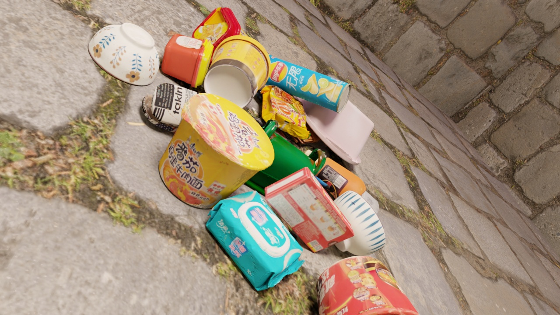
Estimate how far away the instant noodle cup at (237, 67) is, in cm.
76.5
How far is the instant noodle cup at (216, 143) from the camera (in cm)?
55.9
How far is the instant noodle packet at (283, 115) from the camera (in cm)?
87.0
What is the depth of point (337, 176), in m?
0.812
